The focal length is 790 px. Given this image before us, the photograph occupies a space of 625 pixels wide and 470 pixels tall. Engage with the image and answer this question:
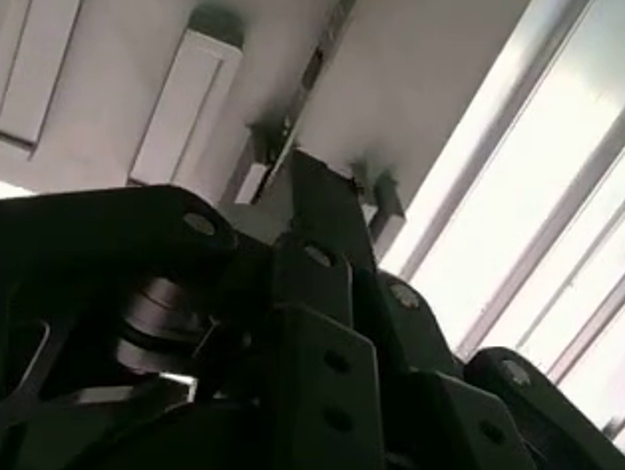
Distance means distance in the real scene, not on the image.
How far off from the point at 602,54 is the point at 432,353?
0.171m

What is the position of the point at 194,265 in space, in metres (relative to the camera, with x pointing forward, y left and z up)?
(0.110, 0.017, -0.004)

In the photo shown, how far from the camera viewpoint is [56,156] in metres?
0.247

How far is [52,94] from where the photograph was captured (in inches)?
9.18

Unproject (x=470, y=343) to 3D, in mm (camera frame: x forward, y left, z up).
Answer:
(313, -61, -42)

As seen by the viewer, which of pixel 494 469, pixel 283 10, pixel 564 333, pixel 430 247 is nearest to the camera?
pixel 494 469

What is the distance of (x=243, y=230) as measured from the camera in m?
0.131

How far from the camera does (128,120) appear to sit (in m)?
0.243

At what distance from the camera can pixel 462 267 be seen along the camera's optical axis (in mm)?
293

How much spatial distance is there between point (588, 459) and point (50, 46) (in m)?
0.179

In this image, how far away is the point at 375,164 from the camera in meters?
0.259

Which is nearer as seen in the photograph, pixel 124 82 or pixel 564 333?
pixel 124 82

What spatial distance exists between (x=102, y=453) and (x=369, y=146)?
191 millimetres

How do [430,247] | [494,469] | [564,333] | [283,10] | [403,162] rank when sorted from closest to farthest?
1. [494,469]
2. [283,10]
3. [403,162]
4. [430,247]
5. [564,333]

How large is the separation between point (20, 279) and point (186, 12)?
0.159 meters

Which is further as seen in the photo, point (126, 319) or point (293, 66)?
point (293, 66)

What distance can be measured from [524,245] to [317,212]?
16.2 centimetres

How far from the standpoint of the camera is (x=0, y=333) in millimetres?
77

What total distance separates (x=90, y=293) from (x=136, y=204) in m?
0.017

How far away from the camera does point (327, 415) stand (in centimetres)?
8.7

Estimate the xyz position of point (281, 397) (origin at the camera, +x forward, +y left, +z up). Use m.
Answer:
(0.085, 0.003, -0.018)

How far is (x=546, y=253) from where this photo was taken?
29.2cm

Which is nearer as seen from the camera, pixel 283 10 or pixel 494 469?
pixel 494 469
